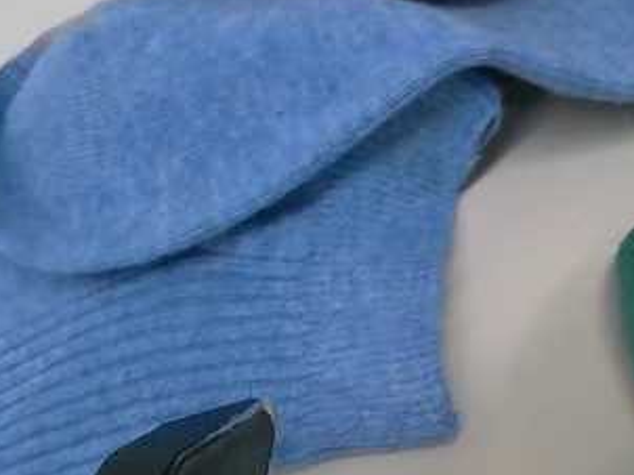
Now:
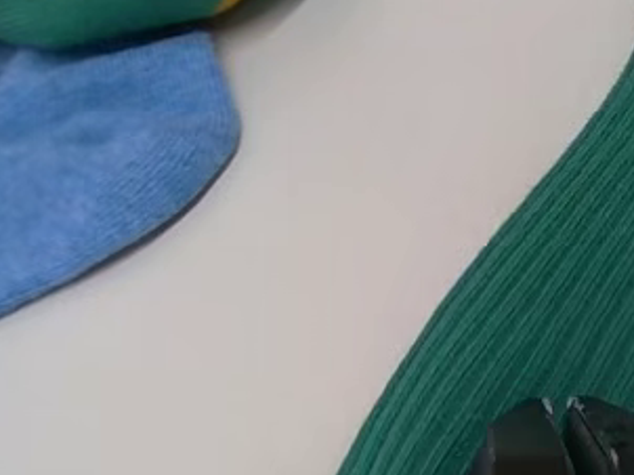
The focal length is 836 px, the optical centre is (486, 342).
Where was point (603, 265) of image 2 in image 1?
out of view
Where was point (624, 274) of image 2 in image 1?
out of view
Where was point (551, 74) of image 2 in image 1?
out of view
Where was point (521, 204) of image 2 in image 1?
out of view
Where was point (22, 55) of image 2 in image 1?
out of view
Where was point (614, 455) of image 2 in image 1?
on the gripper
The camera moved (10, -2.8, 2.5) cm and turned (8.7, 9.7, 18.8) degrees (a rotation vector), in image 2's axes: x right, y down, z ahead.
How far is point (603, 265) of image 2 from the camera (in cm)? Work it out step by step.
Same point in image 1: out of view, so can't triangulate
Depth by eye ≈ 11.5 cm
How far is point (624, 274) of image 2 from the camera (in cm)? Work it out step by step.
Same point in image 1: out of view, so can't triangulate
Depth by eye ≈ 11.4 cm
